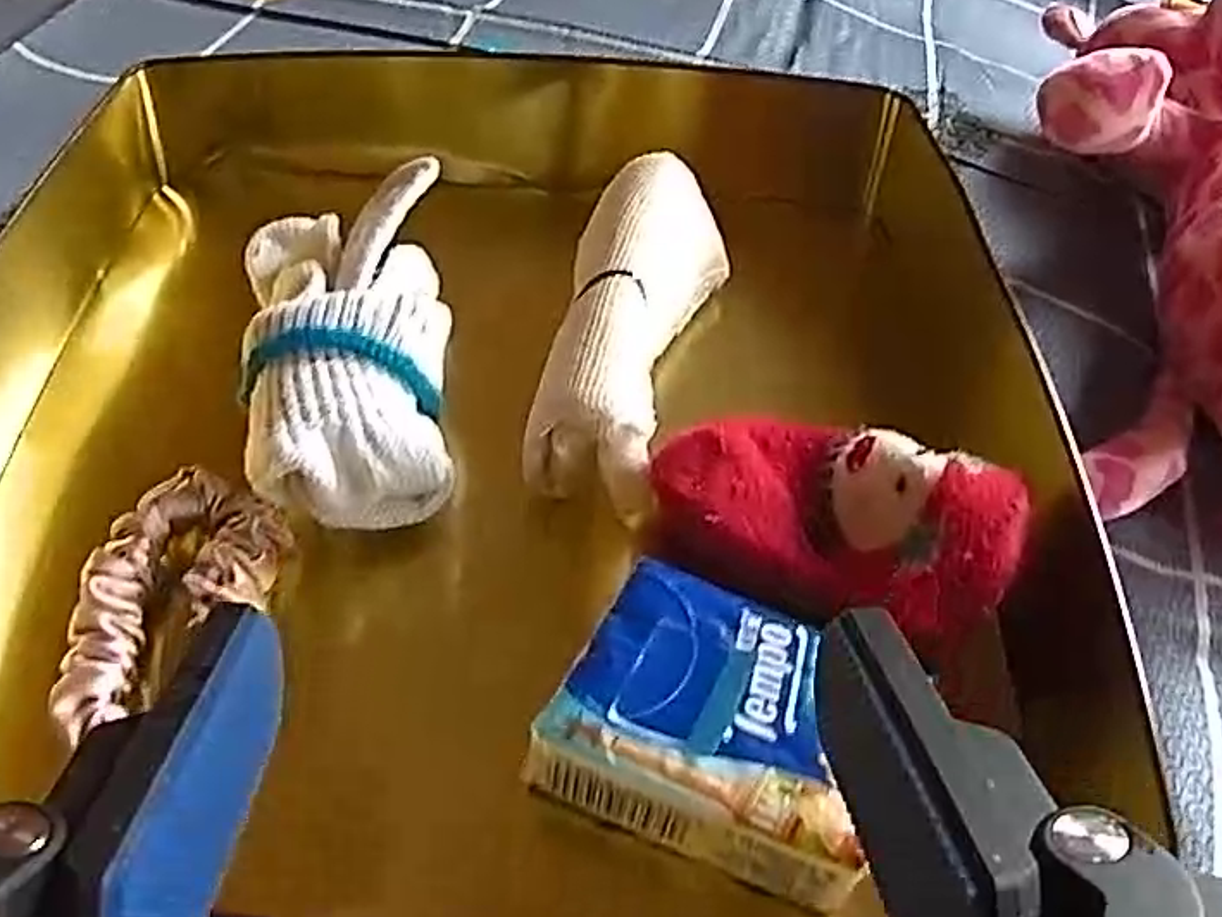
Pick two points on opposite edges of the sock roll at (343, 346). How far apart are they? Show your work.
Physical size ≈ 5.2 cm
Endpoints: (239, 350), (448, 343)
Size in the image = sqrt((448 - 239)^2 + (350 - 343)^2) = 209 px
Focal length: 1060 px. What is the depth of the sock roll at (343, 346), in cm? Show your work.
Distance = focal length * physical size / size in the image = 1060 * 5.2 / 209 = 26.4 cm
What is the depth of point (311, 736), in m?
0.225
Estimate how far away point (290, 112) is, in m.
0.369
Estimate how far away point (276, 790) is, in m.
0.214
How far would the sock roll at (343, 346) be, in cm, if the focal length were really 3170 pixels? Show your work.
Distance = focal length * physical size / size in the image = 3170 * 5.2 / 209 = 78.9 cm
